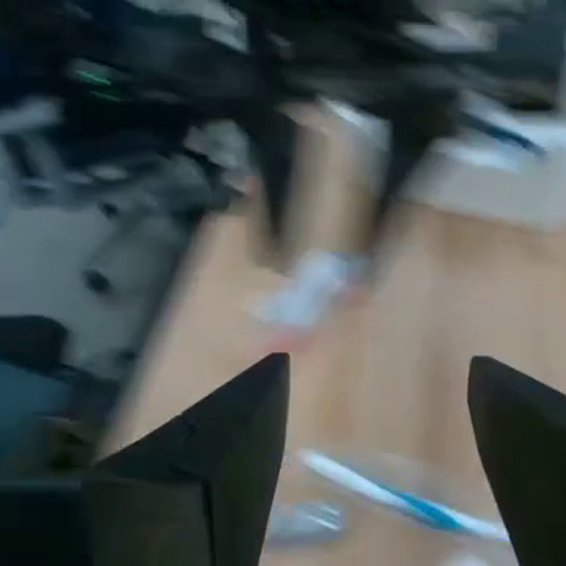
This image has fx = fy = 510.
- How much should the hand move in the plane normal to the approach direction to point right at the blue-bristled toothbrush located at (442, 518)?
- Right by 40 mm and down by 143 mm.
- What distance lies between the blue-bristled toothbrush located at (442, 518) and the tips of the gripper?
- Roughly 180 mm.
